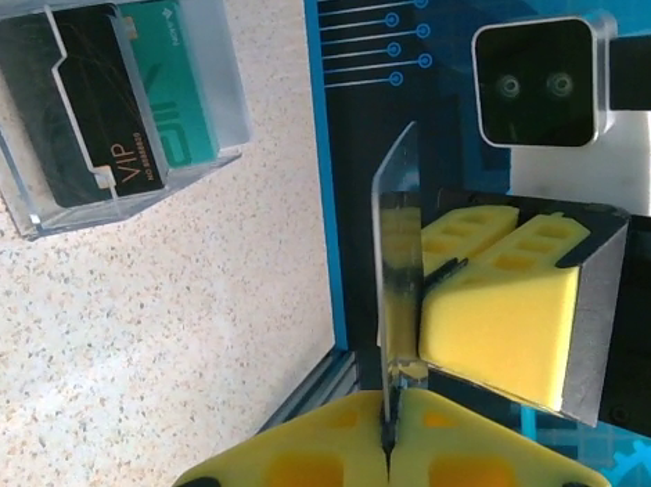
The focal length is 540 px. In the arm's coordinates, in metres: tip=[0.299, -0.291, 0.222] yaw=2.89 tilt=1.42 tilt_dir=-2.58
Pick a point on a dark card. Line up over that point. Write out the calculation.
Dark card: at (79, 100)
Going straight down, the gripper lands: left of the image
Error right in the image ~ 0.082 m
Error up in the image ~ 0.137 m
Image right, in the arm's axes = (cos(yaw), sin(yaw)) = (cos(2.89), sin(2.89)) = (-0.969, 0.249)
Image up, in the arm's axes = (-sin(yaw), cos(yaw)) = (-0.249, -0.969)
Move = error right * image right + error up * image up = 0.082 * (-0.969, 0.249) + 0.137 * (-0.249, -0.969) = (-0.114, -0.112) m
Target = tip + move = (0.299, -0.291) + (-0.114, -0.112) = (0.185, -0.403) m
Length of the move = sqrt((-0.114)**2 + (-0.112)**2) = 0.160 m
Lined up before moving (within 0.02 m)? 0.160 >= 0.02, so no
